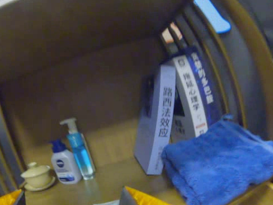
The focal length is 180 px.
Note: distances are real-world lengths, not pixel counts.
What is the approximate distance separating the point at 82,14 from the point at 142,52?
28.0 cm

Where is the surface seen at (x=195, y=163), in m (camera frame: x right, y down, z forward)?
(0.098, 0.100, 0.259)

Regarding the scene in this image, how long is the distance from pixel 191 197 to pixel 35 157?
0.46 metres

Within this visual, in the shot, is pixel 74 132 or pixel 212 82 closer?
pixel 212 82

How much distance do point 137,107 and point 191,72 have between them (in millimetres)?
215

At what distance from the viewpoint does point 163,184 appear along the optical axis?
0.32 meters

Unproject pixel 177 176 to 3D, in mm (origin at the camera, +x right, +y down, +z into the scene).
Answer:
(73, 128, 269)

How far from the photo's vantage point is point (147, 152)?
402 mm

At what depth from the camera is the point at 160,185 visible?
0.32 meters

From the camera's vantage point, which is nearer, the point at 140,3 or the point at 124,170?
the point at 140,3

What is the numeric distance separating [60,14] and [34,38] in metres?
0.09

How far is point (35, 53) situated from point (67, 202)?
388 mm

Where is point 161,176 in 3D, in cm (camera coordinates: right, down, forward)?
(6.2, 17.2, 35.6)

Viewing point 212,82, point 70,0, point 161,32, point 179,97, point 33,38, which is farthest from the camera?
point 161,32

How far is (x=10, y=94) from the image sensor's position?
453 millimetres

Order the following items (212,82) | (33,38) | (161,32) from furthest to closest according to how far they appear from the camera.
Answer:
(161,32), (212,82), (33,38)

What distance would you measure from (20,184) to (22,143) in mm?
148

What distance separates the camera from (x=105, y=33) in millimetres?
411

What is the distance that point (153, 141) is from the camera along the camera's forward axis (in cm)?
37.4

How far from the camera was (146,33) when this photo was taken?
1.622ft

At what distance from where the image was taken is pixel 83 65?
1.659 ft

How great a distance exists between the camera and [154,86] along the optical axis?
41.8cm

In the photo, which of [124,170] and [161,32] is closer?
[124,170]
